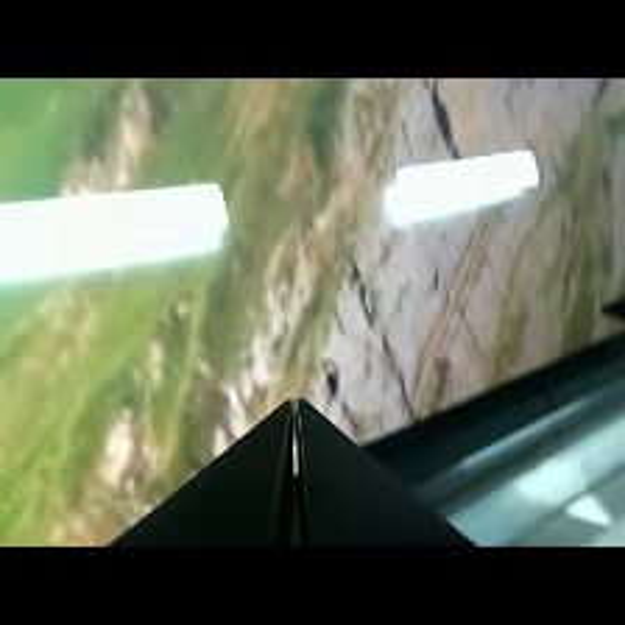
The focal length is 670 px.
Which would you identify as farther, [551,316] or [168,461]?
[551,316]

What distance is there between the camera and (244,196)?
43.2cm

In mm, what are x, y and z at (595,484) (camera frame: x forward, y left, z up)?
(596, -271, -144)

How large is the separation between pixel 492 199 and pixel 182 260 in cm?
29.5

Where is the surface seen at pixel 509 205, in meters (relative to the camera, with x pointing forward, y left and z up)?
(0.578, -0.188, 0.102)

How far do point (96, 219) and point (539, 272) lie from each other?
0.393 metres

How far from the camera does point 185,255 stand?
40.3 centimetres

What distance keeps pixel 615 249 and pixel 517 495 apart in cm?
27.7

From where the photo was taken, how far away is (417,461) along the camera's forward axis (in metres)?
0.487

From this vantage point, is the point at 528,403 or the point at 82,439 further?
the point at 528,403

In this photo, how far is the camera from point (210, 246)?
0.414 meters

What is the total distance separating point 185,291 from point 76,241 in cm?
6.9

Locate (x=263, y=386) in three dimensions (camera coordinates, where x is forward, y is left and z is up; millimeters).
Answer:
(424, 18, -40)

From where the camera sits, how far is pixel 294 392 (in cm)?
43.6

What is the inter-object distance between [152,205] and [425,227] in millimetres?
223

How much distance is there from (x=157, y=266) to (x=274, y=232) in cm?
8.7

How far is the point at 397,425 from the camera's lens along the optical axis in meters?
0.481

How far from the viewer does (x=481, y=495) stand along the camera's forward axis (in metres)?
0.517

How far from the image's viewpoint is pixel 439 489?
0.495 meters

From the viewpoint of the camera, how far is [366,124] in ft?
1.626

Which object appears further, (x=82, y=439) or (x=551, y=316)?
(x=551, y=316)
